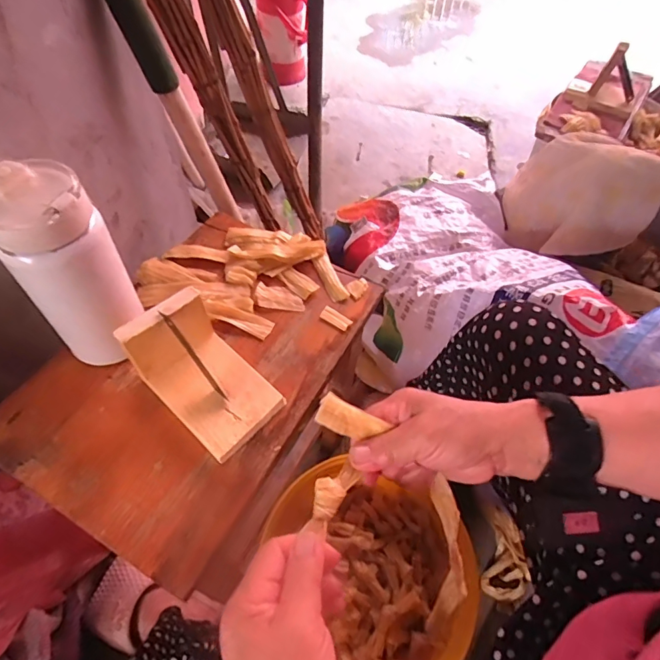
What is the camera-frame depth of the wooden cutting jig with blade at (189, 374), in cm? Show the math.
Opposite edges: (147, 310), (251, 437)
Physical span across the line of sight ~ 14.3 cm
Apparent span = sqrt((251 - 147)**2 + (437 - 310)**2) = 164 px
Focal length ~ 460 px
Depth = focal length * physical span / apparent span = 460 * 14.3 / 164 = 40.1 cm
